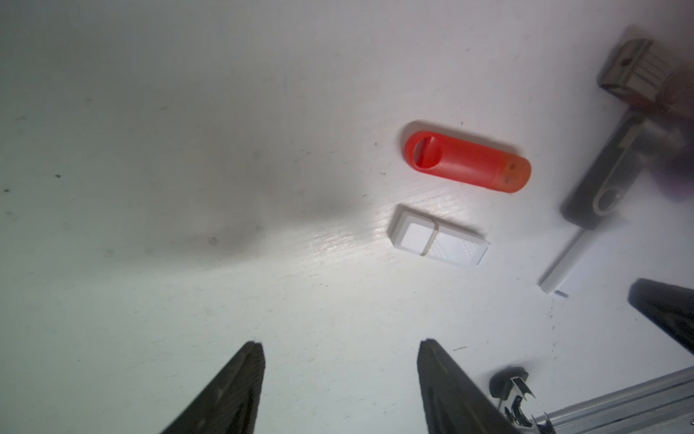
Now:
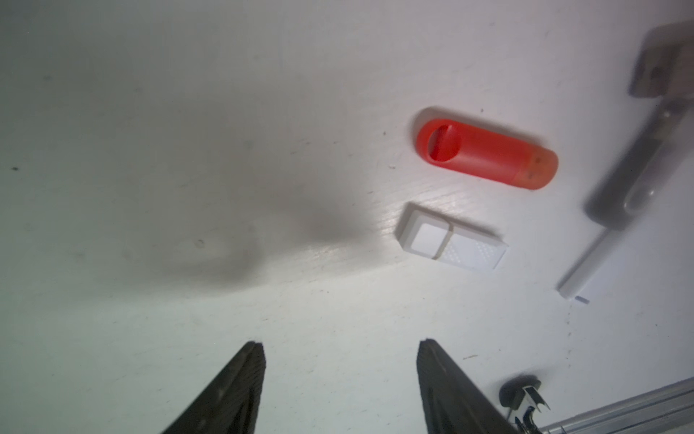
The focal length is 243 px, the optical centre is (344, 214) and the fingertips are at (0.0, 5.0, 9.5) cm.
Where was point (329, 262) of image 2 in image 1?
[328, 258]
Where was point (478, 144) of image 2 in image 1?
[458, 152]
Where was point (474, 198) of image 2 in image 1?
[457, 201]
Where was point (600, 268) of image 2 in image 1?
[576, 264]
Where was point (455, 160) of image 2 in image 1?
[438, 167]
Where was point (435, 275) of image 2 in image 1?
[424, 270]
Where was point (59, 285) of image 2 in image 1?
[88, 277]
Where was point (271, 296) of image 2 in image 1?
[276, 289]
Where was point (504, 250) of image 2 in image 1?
[486, 247]
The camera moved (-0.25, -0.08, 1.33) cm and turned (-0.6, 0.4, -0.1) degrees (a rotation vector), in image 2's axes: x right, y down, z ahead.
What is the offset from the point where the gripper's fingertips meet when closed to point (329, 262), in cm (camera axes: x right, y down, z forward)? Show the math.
Same point in image 1: (328, 258)
Lens distortion: small
With the camera's turn undone = (328, 258) rotated by (0.6, -0.4, 0.1) degrees = (326, 255)
Parallax in y = 255 - 262 = -7 px, too small to triangulate
Depth ≈ 11.7 cm
Right of the camera = (x - centre x) · depth / focal length = (329 - 344) · 11.7 / 243 = -0.7 cm
Down from the camera = (y - centre y) · depth / focal length = (262 - 214) · 11.7 / 243 = 2.3 cm
Offset = (right, down, depth) - fingertips = (-0.7, 2.3, 11.7) - (0.0, 5.0, 9.5) = (-0.7, -2.7, 2.2) cm
If I closed now, would that point be between the fingertips? no
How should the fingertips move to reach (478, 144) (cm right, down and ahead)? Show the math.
Same point in image 1: (458, 152)
Lens distortion: small
With the camera's turn undone = (458, 152) rotated by (0.6, -0.4, 0.1) degrees = (456, 150)
Parallax in x = 456 - 478 = -22 px
Pixels from centre = 456 - 344 = 112 px
Depth = (focal length · move right - pixels from centre · move ahead) / parallax = (243 · (-0.25) - 112 · 1.33) / (-22) = (-60.75 - 148.96) / (-22) = -209.71 / (-22) = 9.5 cm
Right of the camera ≈ 5.3 cm
Down from the camera ≈ -2.6 cm
Offset = (right, down, depth) - fingertips = (5.3, -2.6, 9.5) - (0.0, 5.0, 9.5) = (5.3, -7.6, 0.0) cm
If I closed now, would that point be between the fingertips? no
